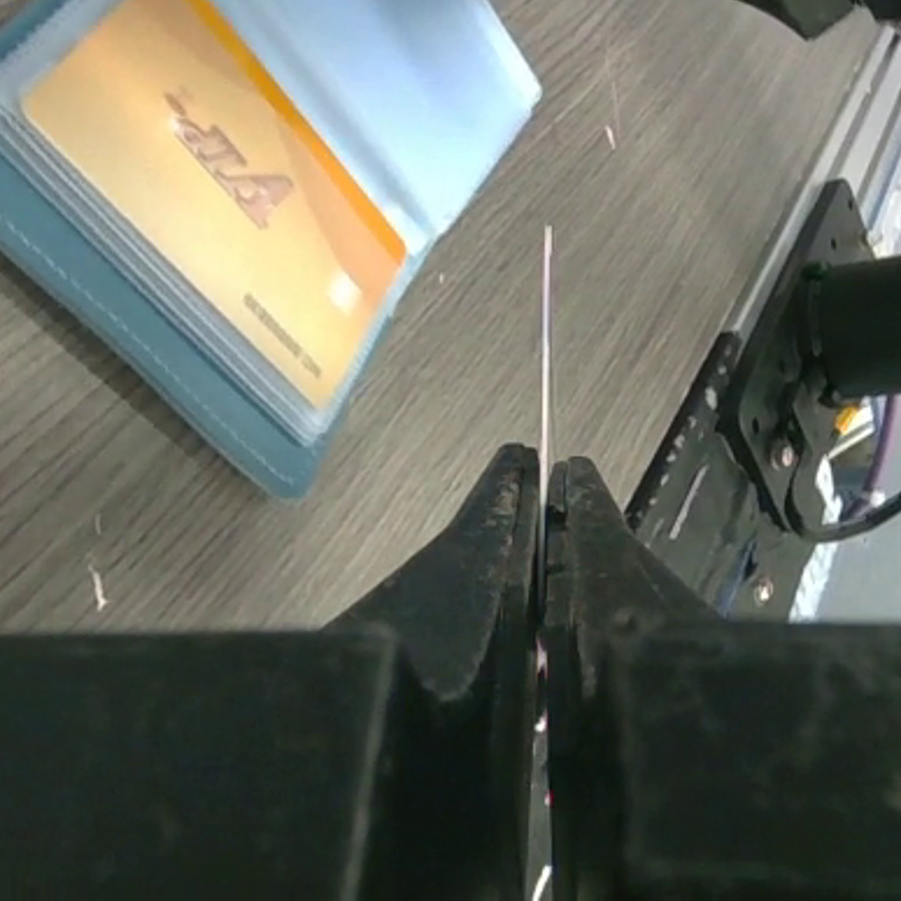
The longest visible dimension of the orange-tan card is 8.4 cm.
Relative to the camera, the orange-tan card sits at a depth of 19.6 cm.
